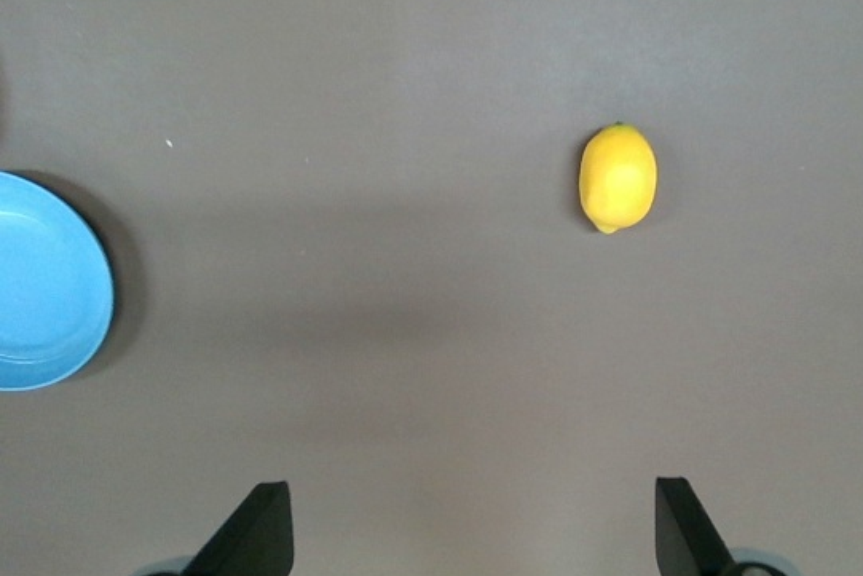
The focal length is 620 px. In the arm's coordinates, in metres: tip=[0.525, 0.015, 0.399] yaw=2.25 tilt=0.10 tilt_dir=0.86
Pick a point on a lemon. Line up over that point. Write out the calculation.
Lemon: at (618, 160)
Spot straight below the gripper: (489, 236)
Error right in the image ≈ 0.104 m
Error up in the image ≈ 0.069 m
Image right, in the arm's axes = (cos(yaw), sin(yaw)) = (cos(2.25), sin(2.25)) = (-0.628, 0.778)
Image up, in the arm's axes = (-sin(yaw), cos(yaw)) = (-0.778, -0.628)
Move = error right × image right + error up × image up = 0.104 × (-0.628, 0.778) + 0.069 × (-0.778, -0.628) = (-0.119, 0.038) m
New position = tip + move = (0.525, 0.015) + (-0.119, 0.038) = (0.406, 0.053) m
Distance to move = √((-0.119)² + 0.038²) = 0.125 m
Lined up before the move (within 0.02 m)? 0.125 ≥ 0.02, so no
